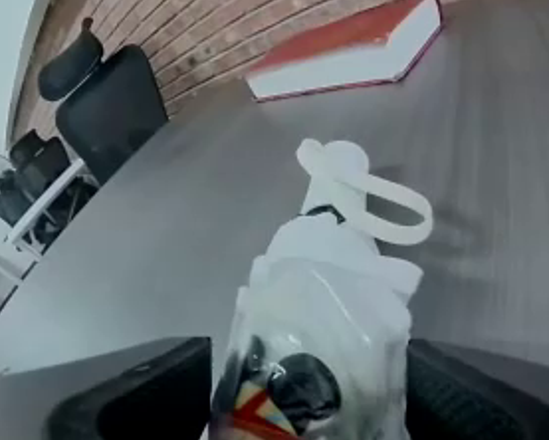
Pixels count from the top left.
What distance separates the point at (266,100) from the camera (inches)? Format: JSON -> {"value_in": 18.9}
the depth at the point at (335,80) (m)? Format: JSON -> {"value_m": 0.360}
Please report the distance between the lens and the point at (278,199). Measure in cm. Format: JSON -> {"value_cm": 27.4}
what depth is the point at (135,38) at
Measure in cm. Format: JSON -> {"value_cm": 100.7}
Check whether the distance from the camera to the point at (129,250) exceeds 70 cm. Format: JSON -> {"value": false}
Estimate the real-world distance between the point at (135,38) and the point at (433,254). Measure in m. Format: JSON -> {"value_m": 1.284}
